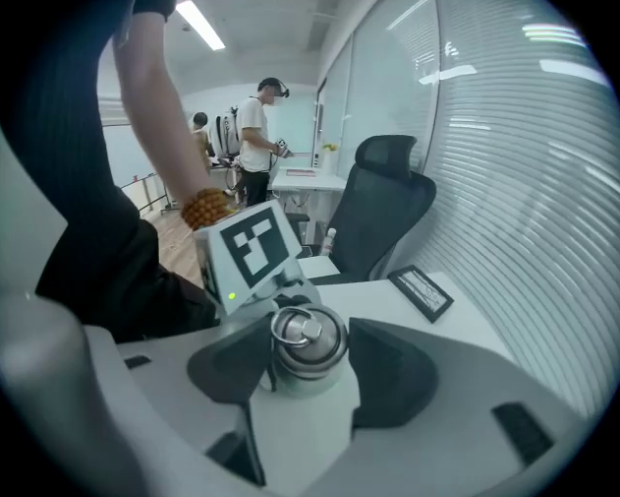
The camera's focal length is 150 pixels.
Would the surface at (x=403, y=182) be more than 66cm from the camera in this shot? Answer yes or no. No.
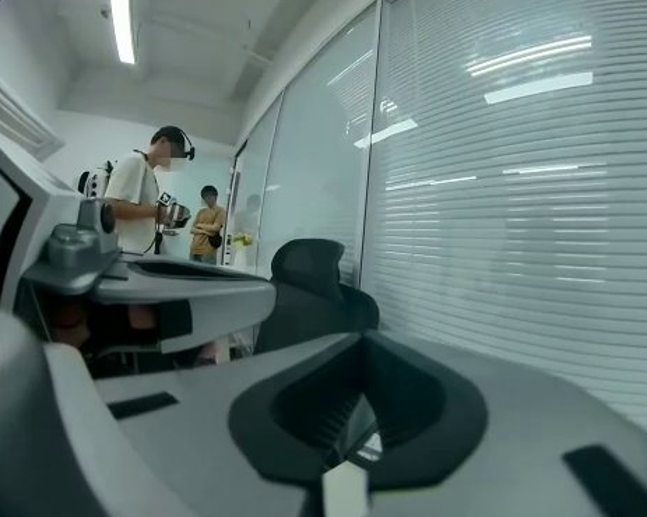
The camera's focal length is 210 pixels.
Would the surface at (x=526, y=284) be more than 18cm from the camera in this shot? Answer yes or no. Yes.
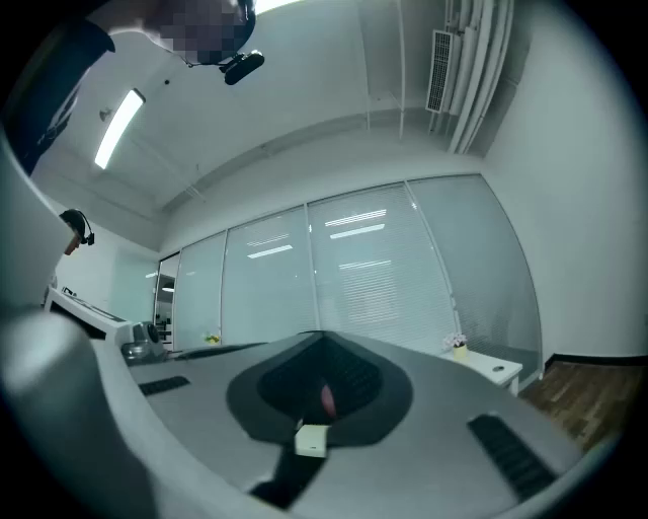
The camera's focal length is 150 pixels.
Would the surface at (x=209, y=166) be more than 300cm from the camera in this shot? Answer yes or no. No.
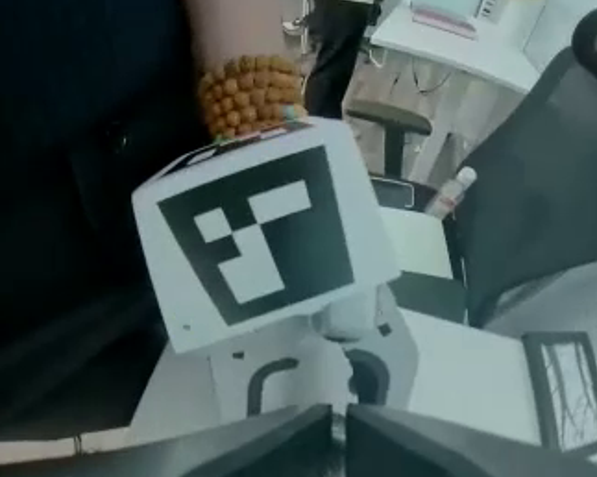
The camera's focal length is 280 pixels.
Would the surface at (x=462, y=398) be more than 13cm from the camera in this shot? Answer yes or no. Yes.
